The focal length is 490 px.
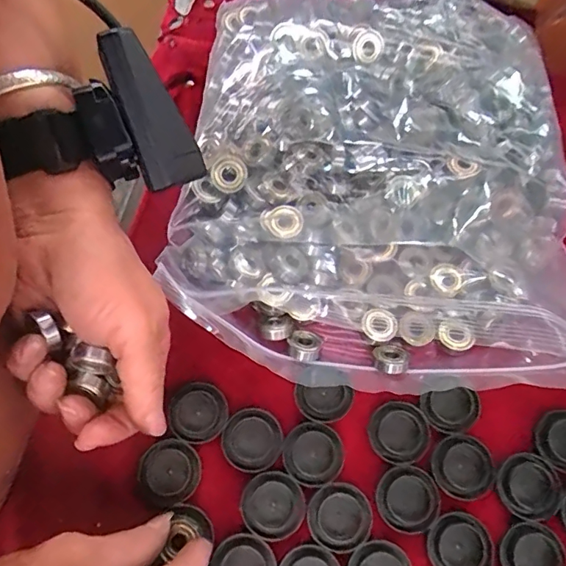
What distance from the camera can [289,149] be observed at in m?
0.295

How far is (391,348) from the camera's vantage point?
0.282 meters

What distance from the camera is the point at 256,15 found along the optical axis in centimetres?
33.7

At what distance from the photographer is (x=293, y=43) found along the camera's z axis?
1.013 ft

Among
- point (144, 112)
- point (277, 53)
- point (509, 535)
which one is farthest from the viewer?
point (277, 53)

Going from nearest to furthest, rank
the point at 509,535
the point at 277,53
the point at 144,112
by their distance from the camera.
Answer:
the point at 144,112
the point at 509,535
the point at 277,53

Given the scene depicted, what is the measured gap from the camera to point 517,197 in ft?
0.961

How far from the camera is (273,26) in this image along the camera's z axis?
12.59 inches

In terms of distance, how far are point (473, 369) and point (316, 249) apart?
0.362 feet

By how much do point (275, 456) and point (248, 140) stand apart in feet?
0.602

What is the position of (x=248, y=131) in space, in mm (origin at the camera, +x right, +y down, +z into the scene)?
(-21, -91, 297)

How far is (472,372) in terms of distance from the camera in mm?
266

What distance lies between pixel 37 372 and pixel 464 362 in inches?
8.63

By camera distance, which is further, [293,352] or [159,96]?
[293,352]

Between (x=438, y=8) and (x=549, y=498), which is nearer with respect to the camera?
(x=549, y=498)

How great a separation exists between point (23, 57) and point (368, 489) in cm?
26.6

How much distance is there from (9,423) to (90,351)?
5.6cm

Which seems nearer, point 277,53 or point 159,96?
point 159,96

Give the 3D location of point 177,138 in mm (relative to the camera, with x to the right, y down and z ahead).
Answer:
(-49, -67, 232)

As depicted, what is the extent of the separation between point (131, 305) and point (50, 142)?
82 mm

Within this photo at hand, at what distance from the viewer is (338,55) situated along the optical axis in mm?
303

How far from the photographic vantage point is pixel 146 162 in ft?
0.733

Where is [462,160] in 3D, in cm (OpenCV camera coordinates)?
(10.4, -7.1, 28.7)
